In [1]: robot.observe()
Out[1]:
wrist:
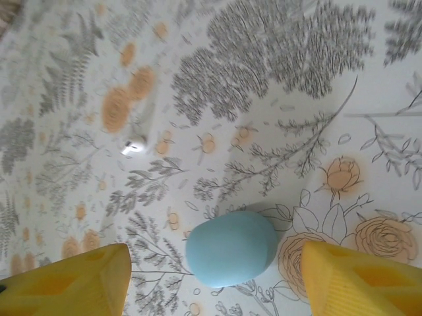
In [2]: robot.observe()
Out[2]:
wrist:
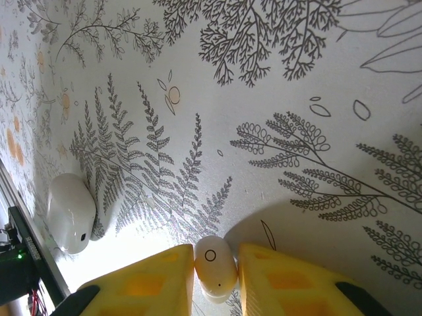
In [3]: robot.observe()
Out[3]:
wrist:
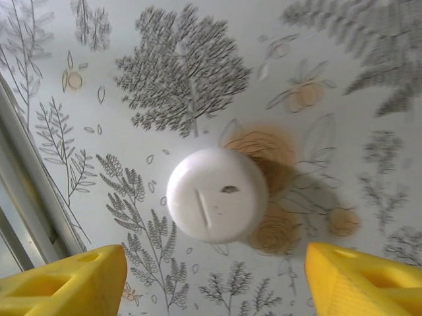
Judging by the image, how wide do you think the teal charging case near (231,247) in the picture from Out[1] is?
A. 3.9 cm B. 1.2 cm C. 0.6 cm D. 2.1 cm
A.

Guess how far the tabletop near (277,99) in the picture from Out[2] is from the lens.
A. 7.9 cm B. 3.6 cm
A.

